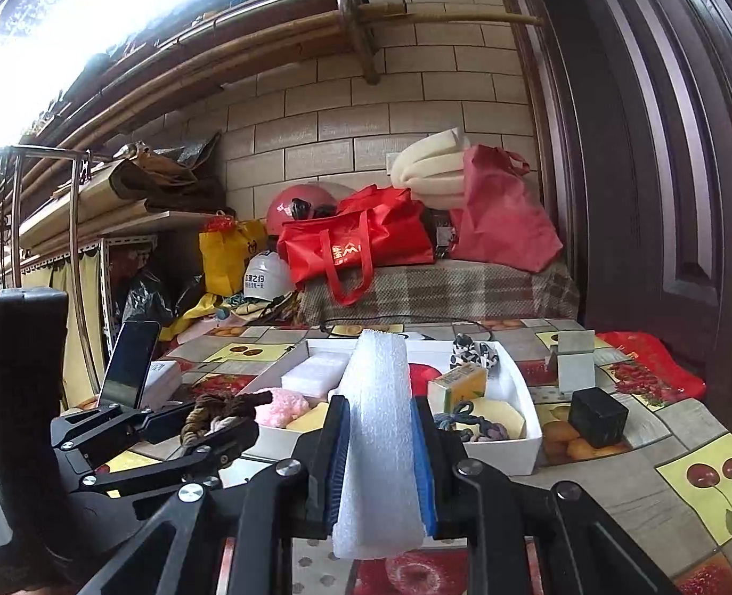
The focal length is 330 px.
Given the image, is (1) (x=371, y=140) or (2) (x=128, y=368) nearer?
(2) (x=128, y=368)

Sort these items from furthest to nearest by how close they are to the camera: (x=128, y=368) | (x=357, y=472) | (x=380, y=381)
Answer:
1. (x=128, y=368)
2. (x=380, y=381)
3. (x=357, y=472)

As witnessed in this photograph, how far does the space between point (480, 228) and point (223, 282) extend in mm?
783

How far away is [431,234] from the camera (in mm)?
952

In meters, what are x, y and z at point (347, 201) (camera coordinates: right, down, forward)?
(-0.052, -0.265, 0.885)

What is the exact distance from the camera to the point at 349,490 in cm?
9.7

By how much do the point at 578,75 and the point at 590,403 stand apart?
868 mm

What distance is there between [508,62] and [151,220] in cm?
136.5

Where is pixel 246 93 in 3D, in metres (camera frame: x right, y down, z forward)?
(-0.506, -0.867, 1.131)

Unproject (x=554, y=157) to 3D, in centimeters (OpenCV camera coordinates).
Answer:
(53.6, -41.7, 77.7)

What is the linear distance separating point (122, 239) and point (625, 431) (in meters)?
1.42

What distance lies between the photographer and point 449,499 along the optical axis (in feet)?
0.22

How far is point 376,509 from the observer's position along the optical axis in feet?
0.30

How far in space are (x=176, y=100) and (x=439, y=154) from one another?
3.800ft

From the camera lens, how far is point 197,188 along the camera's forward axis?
1050 mm

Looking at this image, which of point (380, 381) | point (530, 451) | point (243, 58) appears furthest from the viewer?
point (243, 58)

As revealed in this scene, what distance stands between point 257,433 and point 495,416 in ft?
0.69

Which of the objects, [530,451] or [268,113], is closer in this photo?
[530,451]

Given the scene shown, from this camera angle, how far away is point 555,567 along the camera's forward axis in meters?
0.04

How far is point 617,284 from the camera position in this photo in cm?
66.7

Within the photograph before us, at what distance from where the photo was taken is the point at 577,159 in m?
0.68

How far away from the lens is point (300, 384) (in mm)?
336
